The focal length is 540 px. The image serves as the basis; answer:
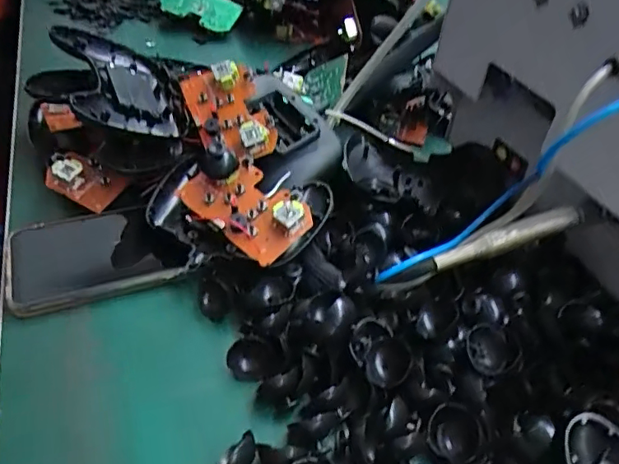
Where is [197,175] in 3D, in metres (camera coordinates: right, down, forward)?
(-0.083, -0.042, 0.403)

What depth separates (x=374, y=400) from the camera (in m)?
0.294

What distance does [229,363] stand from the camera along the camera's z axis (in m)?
0.319

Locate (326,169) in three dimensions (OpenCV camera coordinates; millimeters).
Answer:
(13, -50, 427)

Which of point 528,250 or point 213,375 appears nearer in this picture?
point 213,375

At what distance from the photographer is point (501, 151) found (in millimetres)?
446

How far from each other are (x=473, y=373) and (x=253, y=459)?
13.1 centimetres

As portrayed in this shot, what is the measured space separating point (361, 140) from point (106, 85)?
20.8 cm

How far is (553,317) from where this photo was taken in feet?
1.079

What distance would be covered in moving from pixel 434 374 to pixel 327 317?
70 mm

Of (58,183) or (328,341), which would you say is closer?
(328,341)

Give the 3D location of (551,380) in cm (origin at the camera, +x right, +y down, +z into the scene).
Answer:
(13.9, 8.5, 31.1)

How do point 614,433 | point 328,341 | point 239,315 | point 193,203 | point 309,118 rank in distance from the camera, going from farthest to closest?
point 309,118 > point 193,203 > point 239,315 > point 328,341 > point 614,433

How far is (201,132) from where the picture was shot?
1.424ft

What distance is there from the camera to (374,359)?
0.302 meters

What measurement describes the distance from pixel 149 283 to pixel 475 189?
25.4cm

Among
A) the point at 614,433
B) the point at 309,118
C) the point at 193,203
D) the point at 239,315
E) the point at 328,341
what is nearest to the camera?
the point at 614,433

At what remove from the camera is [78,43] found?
1.443ft

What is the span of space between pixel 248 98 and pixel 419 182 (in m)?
0.156

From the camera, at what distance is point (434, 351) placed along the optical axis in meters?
0.317

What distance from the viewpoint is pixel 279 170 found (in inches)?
16.04

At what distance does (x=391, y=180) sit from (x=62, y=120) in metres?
0.289

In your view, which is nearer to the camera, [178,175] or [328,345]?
[328,345]
